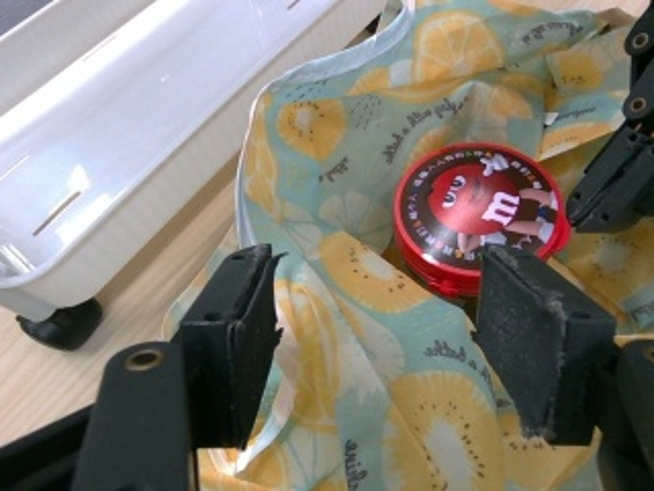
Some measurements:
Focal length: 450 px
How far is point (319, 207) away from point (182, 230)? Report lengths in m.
0.123 meters.
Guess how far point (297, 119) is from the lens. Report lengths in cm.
18.8 centimeters.
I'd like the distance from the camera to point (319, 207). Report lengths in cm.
20.1 centimeters.
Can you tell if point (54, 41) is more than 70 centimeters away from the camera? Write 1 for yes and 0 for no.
0
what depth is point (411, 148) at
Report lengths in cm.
20.8 centimeters.
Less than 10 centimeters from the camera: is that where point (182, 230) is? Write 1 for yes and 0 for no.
0
